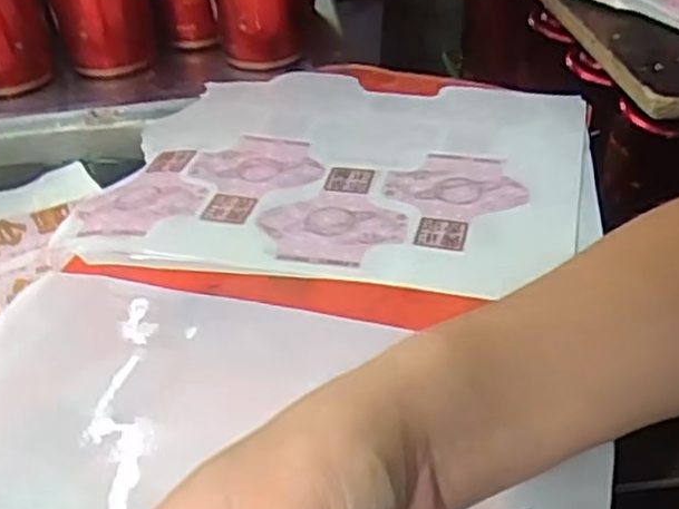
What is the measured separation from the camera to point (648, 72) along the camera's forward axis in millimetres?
546

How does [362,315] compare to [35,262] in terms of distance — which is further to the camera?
[35,262]

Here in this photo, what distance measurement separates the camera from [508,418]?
0.829ft

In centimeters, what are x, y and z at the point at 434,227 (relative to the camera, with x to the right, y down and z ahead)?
(5.7, -1.5, 47.5)

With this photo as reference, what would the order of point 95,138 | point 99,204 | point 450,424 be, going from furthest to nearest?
point 95,138
point 99,204
point 450,424

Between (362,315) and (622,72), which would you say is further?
(622,72)

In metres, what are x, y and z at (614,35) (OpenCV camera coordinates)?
(0.205, -0.162, 0.595)

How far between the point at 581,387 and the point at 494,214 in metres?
0.227

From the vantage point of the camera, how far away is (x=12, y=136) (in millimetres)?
611

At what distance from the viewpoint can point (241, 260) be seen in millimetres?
455

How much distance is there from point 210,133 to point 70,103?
0.484 ft

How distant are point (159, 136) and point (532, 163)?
0.267 m

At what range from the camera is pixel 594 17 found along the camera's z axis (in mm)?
620

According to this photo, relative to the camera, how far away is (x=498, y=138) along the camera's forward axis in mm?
562

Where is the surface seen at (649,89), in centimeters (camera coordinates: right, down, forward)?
(20.3, -10.7, 52.2)

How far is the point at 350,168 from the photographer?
53.2 centimetres

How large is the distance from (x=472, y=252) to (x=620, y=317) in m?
0.176

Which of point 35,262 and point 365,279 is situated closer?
point 365,279

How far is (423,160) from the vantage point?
536 millimetres

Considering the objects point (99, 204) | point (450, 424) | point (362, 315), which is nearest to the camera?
point (450, 424)

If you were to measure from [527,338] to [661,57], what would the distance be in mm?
378

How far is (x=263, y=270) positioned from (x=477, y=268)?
0.121 meters

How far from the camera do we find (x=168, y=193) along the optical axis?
0.518 m
